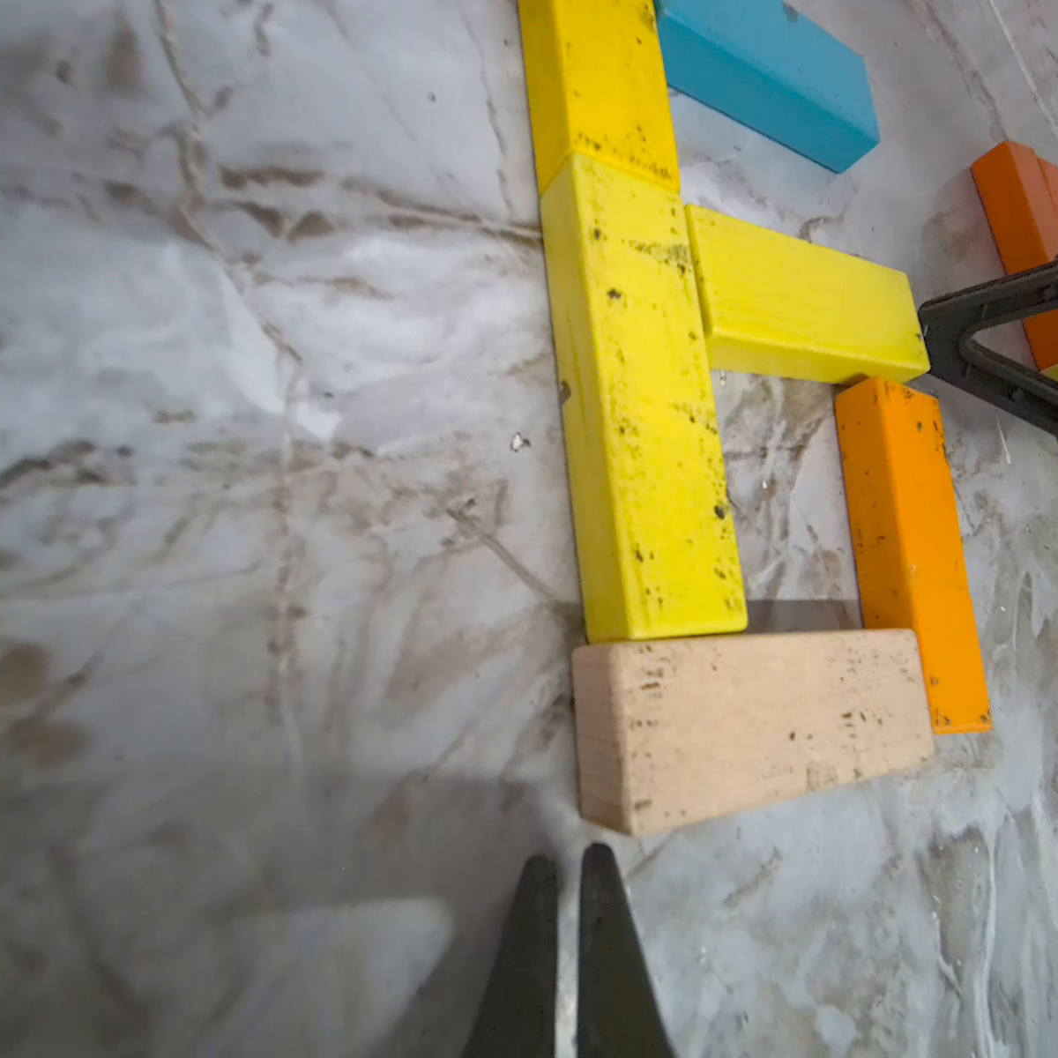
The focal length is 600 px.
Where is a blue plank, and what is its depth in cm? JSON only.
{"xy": [754, 60], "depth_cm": 15.7}
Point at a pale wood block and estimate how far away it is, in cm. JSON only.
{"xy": [718, 725], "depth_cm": 10.6}
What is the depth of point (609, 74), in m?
0.126
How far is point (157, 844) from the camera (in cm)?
7.5
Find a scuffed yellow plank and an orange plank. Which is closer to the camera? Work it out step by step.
Scuffed yellow plank: pixel (648, 482), depth: about 10.9 cm
Orange plank: pixel (901, 497), depth: about 15.2 cm
Comparison: 10.9 < 15.2
Answer: scuffed yellow plank
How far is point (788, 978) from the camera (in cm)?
12.2
